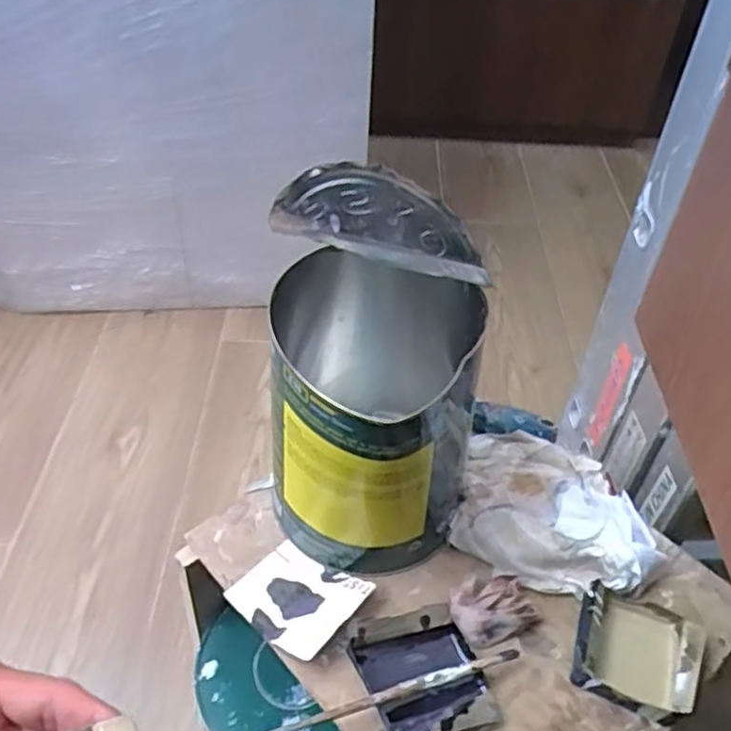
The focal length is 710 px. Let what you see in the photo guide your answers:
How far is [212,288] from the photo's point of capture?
118.0 cm

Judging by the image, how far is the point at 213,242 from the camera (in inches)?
44.48

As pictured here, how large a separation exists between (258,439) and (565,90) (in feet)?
3.349

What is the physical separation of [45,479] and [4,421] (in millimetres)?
124

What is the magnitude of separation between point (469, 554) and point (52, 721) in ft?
1.149

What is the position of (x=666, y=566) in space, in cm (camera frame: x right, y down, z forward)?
(24.3, 16.3, 57.9)

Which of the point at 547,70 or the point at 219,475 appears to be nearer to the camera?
the point at 219,475

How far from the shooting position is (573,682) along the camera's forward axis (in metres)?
0.505

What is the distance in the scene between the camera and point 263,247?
115.7 cm

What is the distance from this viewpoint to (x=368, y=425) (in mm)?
423

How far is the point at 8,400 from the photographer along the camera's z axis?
1.050 m

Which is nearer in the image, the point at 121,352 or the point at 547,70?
the point at 121,352

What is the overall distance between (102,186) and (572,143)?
3.570 feet

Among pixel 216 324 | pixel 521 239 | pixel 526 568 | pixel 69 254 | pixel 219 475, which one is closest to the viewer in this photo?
pixel 526 568

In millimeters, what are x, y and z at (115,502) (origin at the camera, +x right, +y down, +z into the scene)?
(-337, 184, 962)

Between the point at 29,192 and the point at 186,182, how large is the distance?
0.212 metres

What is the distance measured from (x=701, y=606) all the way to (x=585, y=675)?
0.424 feet

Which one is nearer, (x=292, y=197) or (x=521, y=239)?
(x=292, y=197)

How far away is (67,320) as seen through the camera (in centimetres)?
113.8

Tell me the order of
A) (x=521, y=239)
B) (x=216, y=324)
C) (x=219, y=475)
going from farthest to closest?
1. (x=521, y=239)
2. (x=216, y=324)
3. (x=219, y=475)

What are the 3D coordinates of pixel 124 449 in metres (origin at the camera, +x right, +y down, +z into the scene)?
(-0.339, 0.119, 1.005)

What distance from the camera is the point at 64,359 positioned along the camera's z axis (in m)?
1.084

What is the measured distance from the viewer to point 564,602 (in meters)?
0.556
